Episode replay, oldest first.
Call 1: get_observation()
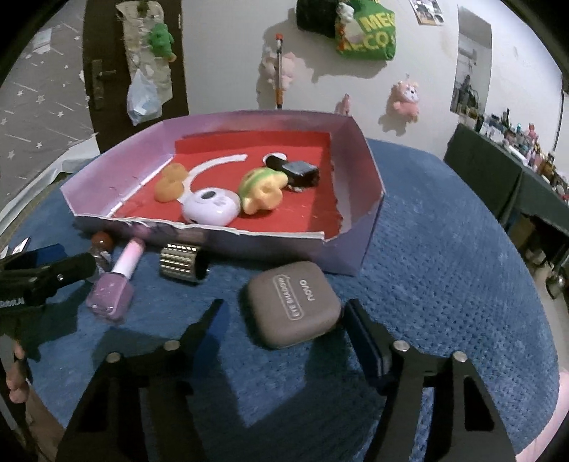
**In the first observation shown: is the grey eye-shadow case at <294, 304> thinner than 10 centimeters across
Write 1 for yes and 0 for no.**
1

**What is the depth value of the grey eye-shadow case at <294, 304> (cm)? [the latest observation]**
11.5 centimeters

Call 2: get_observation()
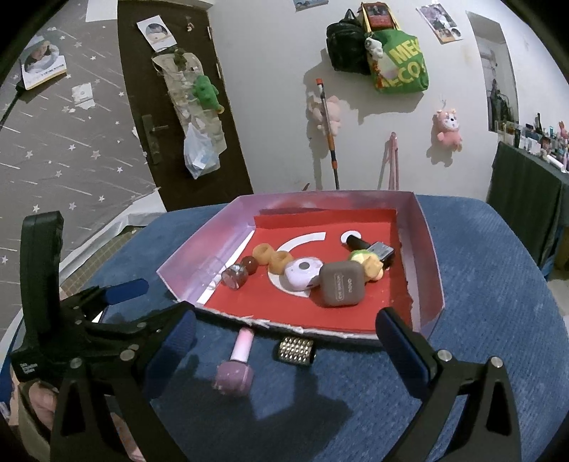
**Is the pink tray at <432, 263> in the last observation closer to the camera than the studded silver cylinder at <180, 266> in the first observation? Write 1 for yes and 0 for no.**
0

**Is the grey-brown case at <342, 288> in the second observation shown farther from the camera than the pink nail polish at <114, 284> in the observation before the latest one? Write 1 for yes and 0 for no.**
1

